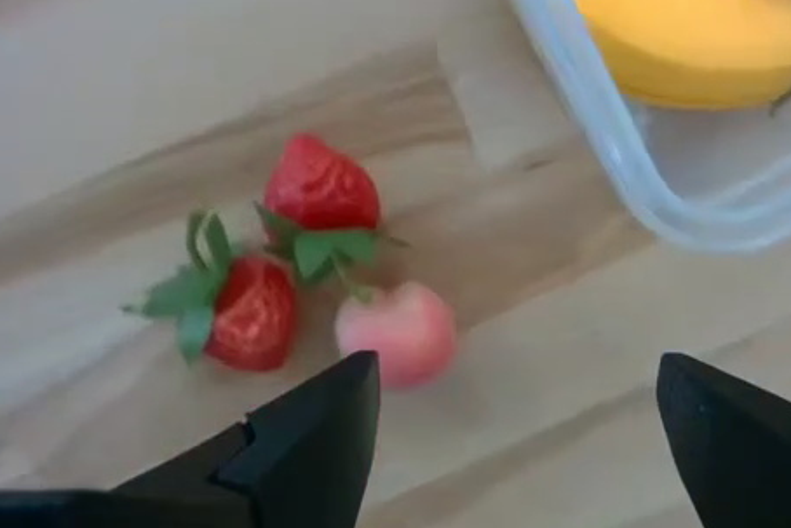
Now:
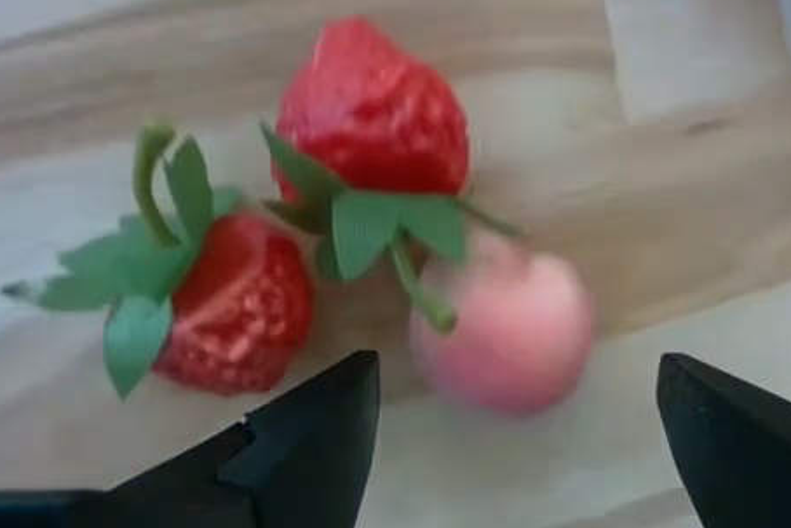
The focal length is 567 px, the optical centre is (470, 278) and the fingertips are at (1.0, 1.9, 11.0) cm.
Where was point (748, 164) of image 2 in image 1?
[568, 186]
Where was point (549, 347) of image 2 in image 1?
[423, 336]
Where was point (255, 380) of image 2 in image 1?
[264, 351]
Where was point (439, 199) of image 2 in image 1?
[358, 230]
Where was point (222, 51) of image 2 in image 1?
[229, 161]
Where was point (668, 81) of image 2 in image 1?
[506, 141]
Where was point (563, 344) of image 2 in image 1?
[430, 333]
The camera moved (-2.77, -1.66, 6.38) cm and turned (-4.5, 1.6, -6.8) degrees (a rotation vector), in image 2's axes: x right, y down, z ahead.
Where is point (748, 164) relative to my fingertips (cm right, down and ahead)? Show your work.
In image 1: (568, 186)
Lens distortion: small
With the camera's turn undone = (568, 186) rotated by (4.5, -1.6, 6.8) degrees = (566, 152)
Shift in x = 566 - 748 = -182 px
Pixels from centre = 566 - 470 = 96 px
Depth = (focal length * move right - pixels from centre * move ahead) / shift = (567 * (-2.77) - 96 * 6.38) / (-182) = (-1570.59 - 612.48) / (-182) = -2183.07 / (-182) = 12.0 cm
Right of the camera = (x - centre x) * depth / focal length = (748 - 470) * 12.0 / 567 = 5.9 cm
Down from the camera = (y - centre y) * depth / focal length = (164 - 278) * 12.0 / 567 = -2.4 cm
Offset = (right, down, depth) - fingertips = (5.9, -2.4, 12.0) - (1.0, 1.9, 11.0) = (4.9, -4.3, 1.0) cm
Between the fingers? no
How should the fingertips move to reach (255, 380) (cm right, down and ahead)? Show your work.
In image 1: (264, 351)
Lens distortion: small
With the camera's turn undone = (264, 351) rotated by (4.5, -1.6, 6.8) degrees = (242, 281)
Shift in y = 281 - 380 = -99 px
Pixels from centre = 281 - 278 = 3 px
Depth = (focal length * move down - pixels from centre * move ahead) / shift = (567 * (-1.66) - 3 * 6.38) / (-99) = (-941.22 - 19.14) / (-99) = -960.36 / (-99) = 9.7 cm
Right of the camera = (x - centre x) * depth / focal length = (255 - 470) * 9.7 / 567 = -3.7 cm
Down from the camera = (y - centre y) * depth / focal length = (380 - 278) * 9.7 / 567 = 1.7 cm
Offset = (right, down, depth) - fingertips = (-3.7, 1.7, 9.7) - (1.0, 1.9, 11.0) = (-4.7, -0.2, -1.3) cm
Between the fingers? maybe
